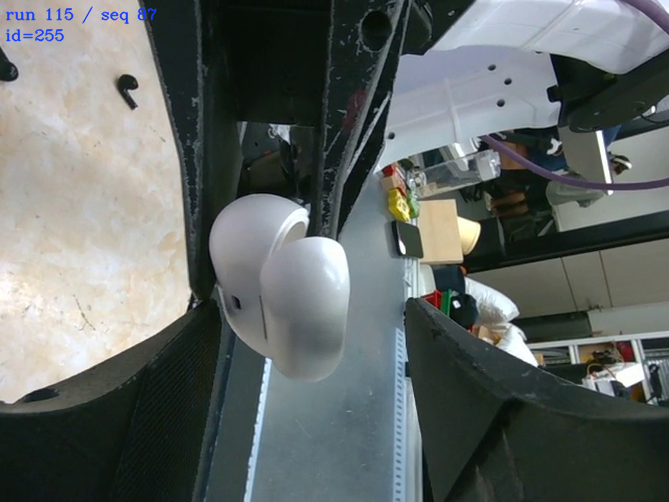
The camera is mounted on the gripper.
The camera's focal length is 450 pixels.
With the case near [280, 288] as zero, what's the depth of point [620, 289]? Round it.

The gap is 4.02 meters.

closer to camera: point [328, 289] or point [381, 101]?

The closer one is point [328, 289].

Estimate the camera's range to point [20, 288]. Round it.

Point [20, 288] sits about 0.30 meters away.

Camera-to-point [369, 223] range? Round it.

The depth is 0.85 meters.

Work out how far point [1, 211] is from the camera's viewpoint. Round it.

Around 0.30 meters.

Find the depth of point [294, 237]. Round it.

It's 0.13 meters away.

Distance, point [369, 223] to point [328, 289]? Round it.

Approximately 0.74 meters.

